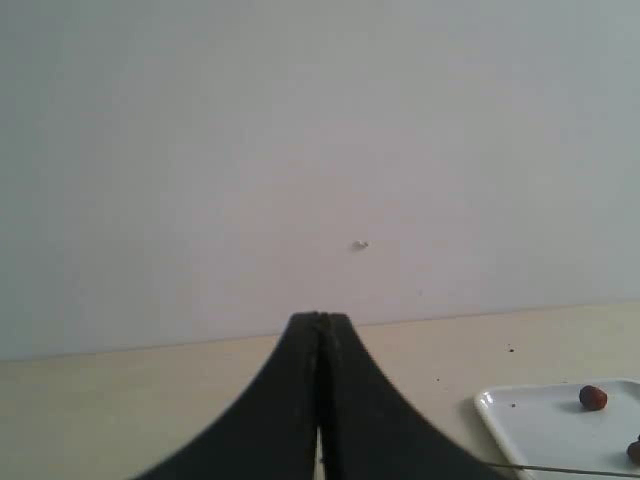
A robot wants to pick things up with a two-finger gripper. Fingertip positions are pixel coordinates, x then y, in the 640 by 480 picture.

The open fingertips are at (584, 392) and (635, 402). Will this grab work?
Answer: No

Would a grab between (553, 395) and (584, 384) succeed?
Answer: No

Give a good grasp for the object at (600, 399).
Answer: [[577, 409], [608, 397]]

